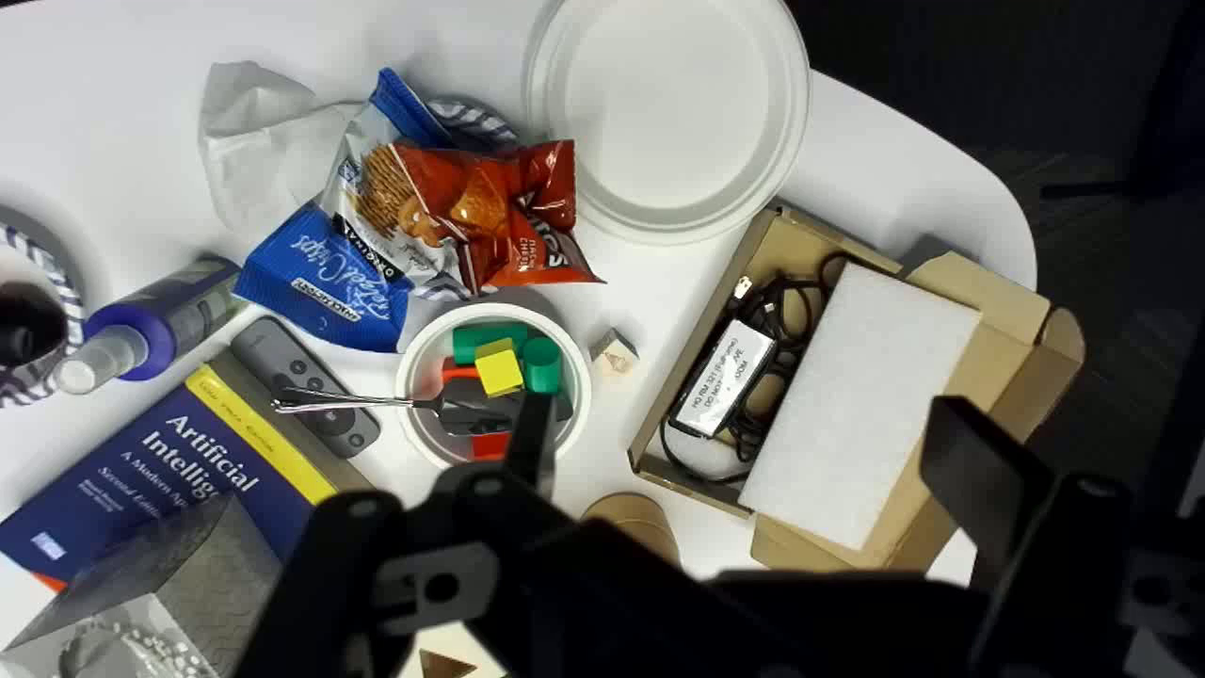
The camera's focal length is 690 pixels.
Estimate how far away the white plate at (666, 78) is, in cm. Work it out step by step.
True size ~ 21.8 cm
Opposite edges: (529, 122), (805, 122)
Size in the image = 805 - 529 = 276 px
Depth = focal length * true size / size in the image = 690 * 21.8 / 276 = 54.5 cm
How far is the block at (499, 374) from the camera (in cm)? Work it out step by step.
True size ~ 4.2 cm
Opposite edges: (491, 342), (504, 394)
Size in the image = sqrt((504 - 491)**2 + (394 - 342)**2) = 54 px
Depth = focal length * true size / size in the image = 690 * 4.2 / 54 = 53.7 cm
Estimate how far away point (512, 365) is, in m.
0.533
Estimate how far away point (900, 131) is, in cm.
57.7
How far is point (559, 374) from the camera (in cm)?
56.6
